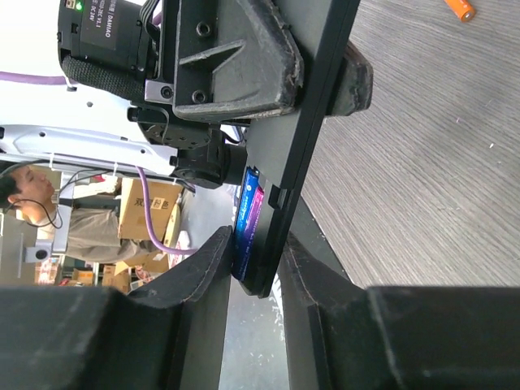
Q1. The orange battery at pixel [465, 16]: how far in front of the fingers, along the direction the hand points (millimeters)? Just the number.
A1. 181

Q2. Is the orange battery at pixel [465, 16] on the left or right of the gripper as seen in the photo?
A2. right

